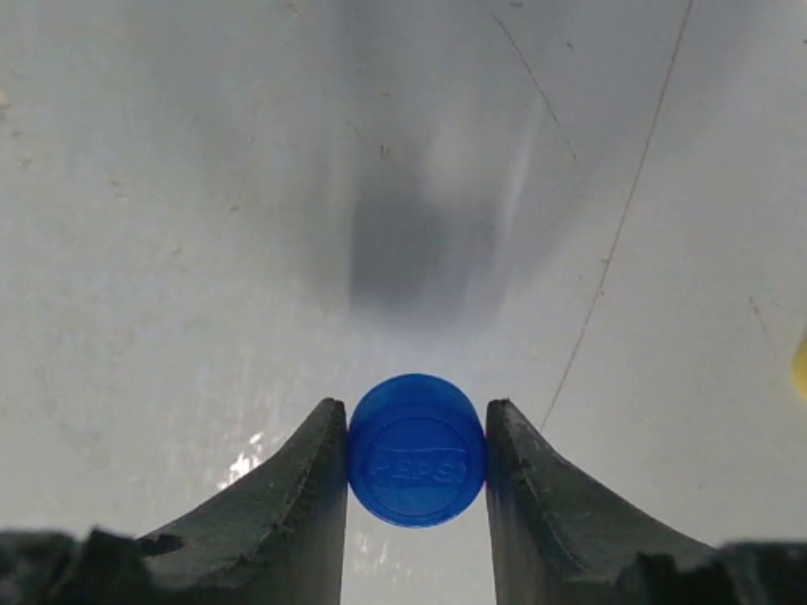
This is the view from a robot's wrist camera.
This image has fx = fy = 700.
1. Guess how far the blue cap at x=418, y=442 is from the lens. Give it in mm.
134 millimetres
